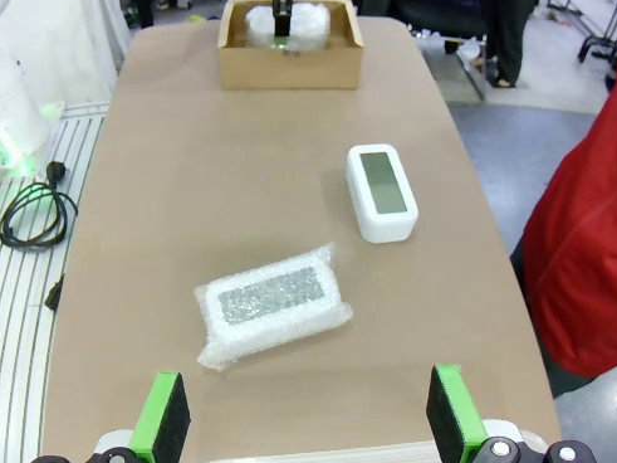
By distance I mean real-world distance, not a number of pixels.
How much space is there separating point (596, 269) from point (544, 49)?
9.462 feet

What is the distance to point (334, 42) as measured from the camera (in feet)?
2.879

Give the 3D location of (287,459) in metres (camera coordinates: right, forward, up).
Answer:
(-0.017, 0.340, -0.184)

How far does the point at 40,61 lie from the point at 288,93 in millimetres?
1574

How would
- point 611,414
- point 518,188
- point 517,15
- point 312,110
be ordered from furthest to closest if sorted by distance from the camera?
point 517,15
point 518,188
point 611,414
point 312,110

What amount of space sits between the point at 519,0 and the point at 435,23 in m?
0.521

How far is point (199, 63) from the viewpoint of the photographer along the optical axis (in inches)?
32.44

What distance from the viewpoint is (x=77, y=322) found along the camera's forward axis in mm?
504

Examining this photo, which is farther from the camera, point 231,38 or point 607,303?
point 231,38

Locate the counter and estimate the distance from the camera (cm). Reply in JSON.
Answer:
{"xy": [176, 191], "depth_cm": 63.1}

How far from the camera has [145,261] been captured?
562mm

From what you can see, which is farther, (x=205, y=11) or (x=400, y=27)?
(x=205, y=11)

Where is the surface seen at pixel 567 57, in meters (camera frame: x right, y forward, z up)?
(1.848, 2.755, 1.262)

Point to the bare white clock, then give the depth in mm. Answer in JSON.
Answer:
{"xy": [382, 191], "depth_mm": 586}

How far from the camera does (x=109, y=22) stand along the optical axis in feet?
6.339

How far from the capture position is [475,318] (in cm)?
53.5

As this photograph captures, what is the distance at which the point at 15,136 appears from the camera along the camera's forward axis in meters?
0.789

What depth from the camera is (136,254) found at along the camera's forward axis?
1.858 ft

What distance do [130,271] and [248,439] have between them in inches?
10.20
